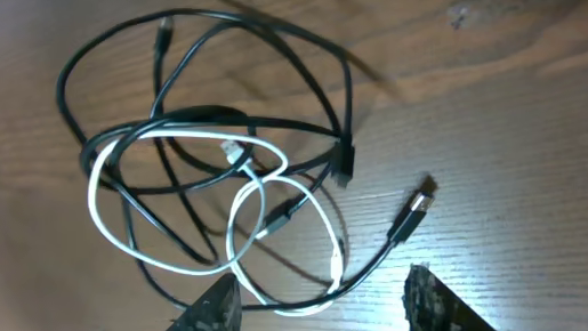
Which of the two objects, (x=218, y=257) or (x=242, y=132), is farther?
(x=218, y=257)

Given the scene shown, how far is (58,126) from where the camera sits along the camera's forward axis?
0.38 metres

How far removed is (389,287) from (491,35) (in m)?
0.17

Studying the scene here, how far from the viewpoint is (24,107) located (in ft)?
1.32

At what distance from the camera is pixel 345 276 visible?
0.896 feet

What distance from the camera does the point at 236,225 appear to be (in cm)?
30.8

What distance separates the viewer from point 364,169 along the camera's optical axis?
0.25 m

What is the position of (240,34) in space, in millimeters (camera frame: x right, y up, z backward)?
(-39, 95, -274)

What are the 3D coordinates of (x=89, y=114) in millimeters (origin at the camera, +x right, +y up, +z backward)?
(-192, 48, -360)

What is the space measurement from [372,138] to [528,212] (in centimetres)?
10.4

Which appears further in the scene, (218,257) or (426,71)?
(218,257)

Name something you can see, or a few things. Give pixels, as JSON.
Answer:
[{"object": "white cable", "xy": [94, 193]}]

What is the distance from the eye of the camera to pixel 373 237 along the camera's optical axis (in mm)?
257

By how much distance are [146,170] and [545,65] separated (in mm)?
313

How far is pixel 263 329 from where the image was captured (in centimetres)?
31.6

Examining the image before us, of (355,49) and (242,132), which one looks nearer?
(355,49)

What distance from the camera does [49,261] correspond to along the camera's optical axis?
436 millimetres

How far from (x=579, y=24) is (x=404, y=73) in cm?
9.3
